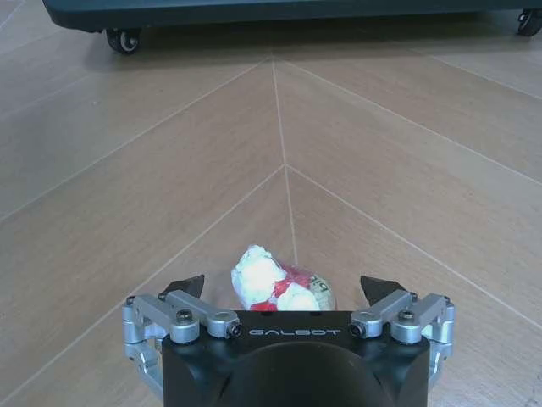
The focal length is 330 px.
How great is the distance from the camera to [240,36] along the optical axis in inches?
18.48

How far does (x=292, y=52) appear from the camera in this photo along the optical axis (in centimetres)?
44.6

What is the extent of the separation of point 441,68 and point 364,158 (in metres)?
0.206

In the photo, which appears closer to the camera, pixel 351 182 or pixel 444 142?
pixel 351 182

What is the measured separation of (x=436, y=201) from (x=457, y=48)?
0.285 metres

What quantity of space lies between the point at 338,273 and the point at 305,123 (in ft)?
0.581

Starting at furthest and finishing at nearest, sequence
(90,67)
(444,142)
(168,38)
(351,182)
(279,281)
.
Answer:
(168,38) → (90,67) → (444,142) → (351,182) → (279,281)

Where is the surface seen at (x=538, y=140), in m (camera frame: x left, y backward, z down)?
(-0.286, -0.346, -0.069)

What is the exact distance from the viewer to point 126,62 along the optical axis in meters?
0.432

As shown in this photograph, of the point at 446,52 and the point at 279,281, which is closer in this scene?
the point at 279,281

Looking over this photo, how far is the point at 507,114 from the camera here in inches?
14.63

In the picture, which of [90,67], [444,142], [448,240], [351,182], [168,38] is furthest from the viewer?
[168,38]

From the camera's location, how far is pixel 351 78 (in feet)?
1.350

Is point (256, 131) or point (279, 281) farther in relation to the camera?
point (256, 131)

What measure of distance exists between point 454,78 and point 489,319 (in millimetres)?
308

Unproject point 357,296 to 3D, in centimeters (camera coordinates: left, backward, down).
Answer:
(-6.8, -24.6, 6.7)

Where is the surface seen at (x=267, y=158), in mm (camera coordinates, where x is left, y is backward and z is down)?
(0, -329, -46)

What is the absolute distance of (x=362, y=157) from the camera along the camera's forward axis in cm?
33.0

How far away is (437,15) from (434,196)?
1.215 feet

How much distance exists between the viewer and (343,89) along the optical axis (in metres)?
0.397

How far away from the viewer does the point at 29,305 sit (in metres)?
0.241

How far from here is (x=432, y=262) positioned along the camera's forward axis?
262 mm

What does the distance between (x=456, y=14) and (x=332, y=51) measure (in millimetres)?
231
